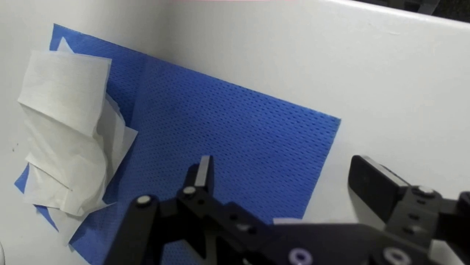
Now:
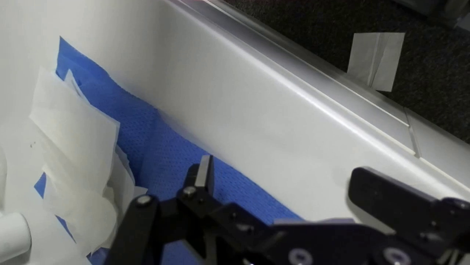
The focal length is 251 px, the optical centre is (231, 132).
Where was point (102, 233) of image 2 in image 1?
[91, 191]
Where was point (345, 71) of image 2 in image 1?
hidden
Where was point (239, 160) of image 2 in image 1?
[225, 66]
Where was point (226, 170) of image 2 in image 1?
[213, 80]
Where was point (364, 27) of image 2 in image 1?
hidden
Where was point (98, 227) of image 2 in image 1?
[86, 189]
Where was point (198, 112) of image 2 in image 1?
[184, 39]
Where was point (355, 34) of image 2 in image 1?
hidden
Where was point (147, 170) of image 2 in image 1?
[138, 114]
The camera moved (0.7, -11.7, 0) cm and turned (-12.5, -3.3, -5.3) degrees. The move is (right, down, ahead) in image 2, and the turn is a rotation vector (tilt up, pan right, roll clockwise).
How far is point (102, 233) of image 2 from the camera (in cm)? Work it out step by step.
Match in image 1: (91, 191)
Lens distortion: small
With the camera's turn undone = (91, 191) rotated by (12.5, 3.3, 5.3) degrees = (110, 123)
Disparity in y = 123 − 233 = -110 px
Pixels from centre = 123 − 132 = -9 px
Depth = (focal length × move down − pixels from centre × move ahead) / disparity = (251 × (-11.7) − (-9) × 0) / (-110) = (-2936.7 − 0) / (-110) = -2936.7 / (-110) = 26.7 cm
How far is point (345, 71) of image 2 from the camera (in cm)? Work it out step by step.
Match in image 1: hidden, so can't triangulate
Estimated depth ≈ 96.0 cm
